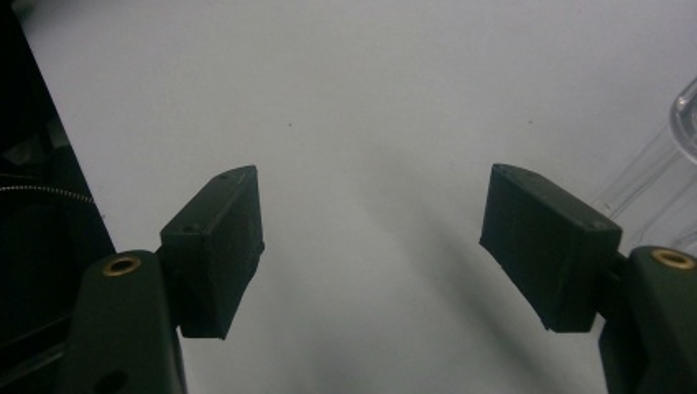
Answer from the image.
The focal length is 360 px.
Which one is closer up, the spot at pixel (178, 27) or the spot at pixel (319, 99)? spot at pixel (319, 99)
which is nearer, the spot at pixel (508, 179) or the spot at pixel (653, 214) spot at pixel (508, 179)
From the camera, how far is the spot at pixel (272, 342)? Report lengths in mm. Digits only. 147
